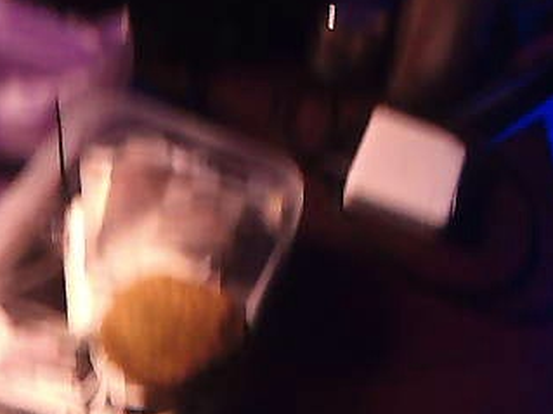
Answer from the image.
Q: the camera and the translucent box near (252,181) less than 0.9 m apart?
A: Yes
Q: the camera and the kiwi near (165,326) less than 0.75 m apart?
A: Yes
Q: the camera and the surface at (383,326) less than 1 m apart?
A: Yes
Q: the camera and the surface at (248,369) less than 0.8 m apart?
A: Yes
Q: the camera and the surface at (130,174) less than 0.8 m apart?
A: Yes
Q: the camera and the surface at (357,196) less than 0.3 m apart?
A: No
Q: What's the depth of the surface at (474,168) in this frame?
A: 0.617 m
